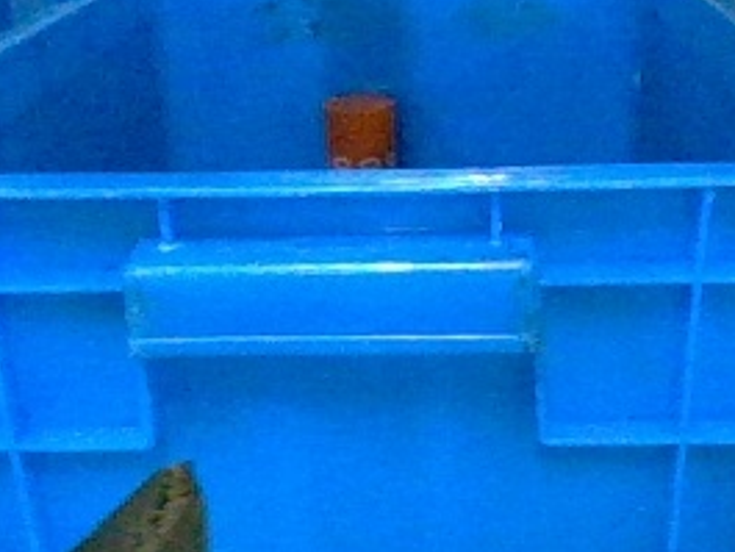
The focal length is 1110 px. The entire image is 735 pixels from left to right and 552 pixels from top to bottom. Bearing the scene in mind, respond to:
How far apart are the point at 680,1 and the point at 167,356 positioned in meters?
0.390

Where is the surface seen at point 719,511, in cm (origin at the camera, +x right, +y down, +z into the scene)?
(9.8, 6.6, 30.3)

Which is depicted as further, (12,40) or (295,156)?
(295,156)

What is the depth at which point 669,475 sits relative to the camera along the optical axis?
0.299 metres

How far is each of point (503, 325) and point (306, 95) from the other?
0.443 m

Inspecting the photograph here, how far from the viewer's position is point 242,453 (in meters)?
0.302

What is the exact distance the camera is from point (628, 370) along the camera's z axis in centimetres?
28.8

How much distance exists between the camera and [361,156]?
26.54 inches

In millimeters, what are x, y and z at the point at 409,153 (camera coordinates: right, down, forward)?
(26, -76, 706)

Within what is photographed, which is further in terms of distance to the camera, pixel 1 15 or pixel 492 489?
pixel 1 15

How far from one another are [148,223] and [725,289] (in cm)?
14.9

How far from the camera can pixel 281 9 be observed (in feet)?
2.248

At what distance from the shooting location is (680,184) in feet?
0.885

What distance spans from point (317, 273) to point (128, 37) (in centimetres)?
41.0

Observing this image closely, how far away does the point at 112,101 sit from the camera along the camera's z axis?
59.9 centimetres

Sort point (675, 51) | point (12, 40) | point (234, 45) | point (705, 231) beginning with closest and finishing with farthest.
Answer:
1. point (705, 231)
2. point (12, 40)
3. point (675, 51)
4. point (234, 45)

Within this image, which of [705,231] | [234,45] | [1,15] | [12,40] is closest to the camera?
[705,231]

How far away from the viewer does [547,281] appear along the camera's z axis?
0.912 ft

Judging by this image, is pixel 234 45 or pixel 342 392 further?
pixel 234 45

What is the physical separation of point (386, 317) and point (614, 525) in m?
0.091

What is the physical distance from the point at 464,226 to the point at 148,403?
0.095 m

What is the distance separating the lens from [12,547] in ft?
1.058

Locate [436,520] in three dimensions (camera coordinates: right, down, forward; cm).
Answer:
(1.9, 6.8, 30.7)
